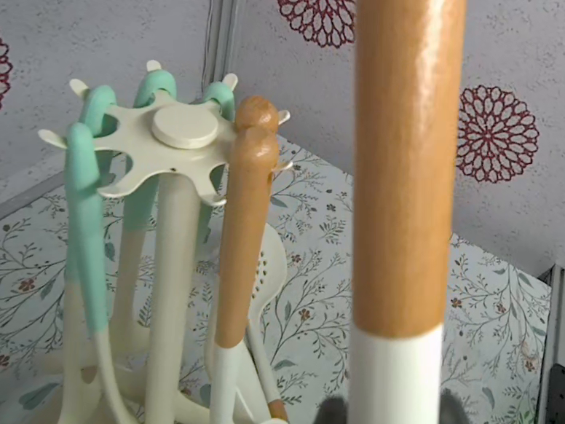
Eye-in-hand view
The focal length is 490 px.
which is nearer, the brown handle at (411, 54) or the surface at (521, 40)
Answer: The brown handle at (411, 54) is closer.
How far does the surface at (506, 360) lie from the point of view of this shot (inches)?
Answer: It's 26.0 in away.
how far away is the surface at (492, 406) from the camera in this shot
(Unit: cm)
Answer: Estimated at 60.9 cm.
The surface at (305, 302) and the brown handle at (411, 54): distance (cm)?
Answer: Just about 64.1 cm.
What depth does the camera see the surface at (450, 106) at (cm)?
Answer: Approximately 5.6 cm.
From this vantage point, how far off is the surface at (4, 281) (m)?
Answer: I'd say 0.662 m.
